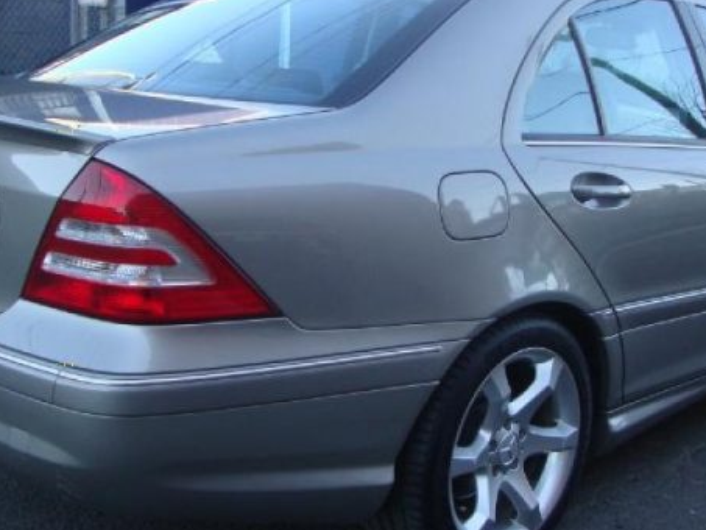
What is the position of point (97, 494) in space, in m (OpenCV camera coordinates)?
(-0.54, 0.49, 2.43)

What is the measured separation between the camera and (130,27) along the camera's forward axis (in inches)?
146

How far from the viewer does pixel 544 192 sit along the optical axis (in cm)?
296

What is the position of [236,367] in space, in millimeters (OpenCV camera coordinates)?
(-245, 214, 2410)

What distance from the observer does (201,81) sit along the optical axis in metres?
3.07

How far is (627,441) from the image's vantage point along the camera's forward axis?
3.73 meters

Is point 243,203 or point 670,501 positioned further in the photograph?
point 670,501

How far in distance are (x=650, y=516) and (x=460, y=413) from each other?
990 mm

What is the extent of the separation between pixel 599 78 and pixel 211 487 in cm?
168

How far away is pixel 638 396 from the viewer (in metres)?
3.43

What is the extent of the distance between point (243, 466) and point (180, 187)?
620mm

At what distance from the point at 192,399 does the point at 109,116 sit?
0.72m

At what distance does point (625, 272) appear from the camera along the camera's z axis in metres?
3.22

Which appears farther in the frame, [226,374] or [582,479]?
[582,479]

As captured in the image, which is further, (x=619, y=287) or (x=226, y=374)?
(x=619, y=287)

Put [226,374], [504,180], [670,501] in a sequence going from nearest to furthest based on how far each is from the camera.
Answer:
[226,374] → [504,180] → [670,501]

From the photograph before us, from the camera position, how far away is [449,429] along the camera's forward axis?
2.78 m

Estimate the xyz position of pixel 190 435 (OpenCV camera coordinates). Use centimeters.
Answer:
(-34, 35, 239)

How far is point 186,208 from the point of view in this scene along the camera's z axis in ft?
7.76

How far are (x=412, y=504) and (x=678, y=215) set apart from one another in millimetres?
1260

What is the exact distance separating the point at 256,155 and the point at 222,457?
653 mm

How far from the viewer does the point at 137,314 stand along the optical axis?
2.36 metres

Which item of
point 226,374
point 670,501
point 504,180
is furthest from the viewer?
point 670,501
